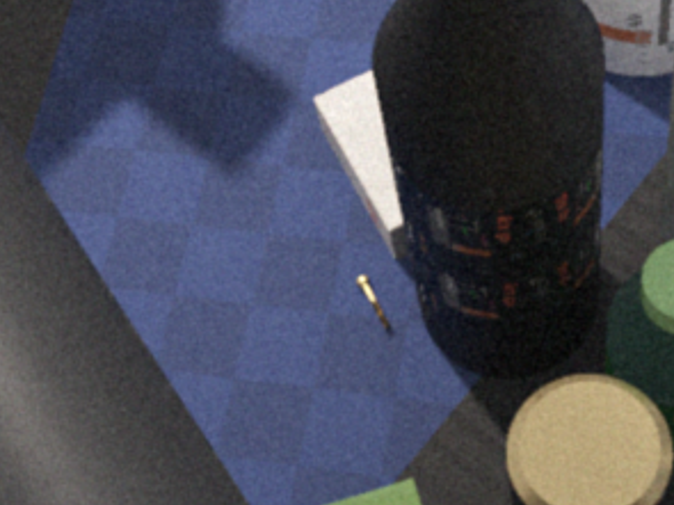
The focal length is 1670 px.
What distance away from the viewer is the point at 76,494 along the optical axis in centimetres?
29.7

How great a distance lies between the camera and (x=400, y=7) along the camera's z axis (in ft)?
1.69

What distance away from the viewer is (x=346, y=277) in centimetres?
71.7

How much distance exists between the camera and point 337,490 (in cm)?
67.6

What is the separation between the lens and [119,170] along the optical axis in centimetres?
75.5

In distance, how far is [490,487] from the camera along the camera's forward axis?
26.24 inches

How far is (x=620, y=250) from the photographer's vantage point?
704 millimetres

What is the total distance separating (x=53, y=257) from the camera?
1.106 ft

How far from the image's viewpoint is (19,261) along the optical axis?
1.080 feet
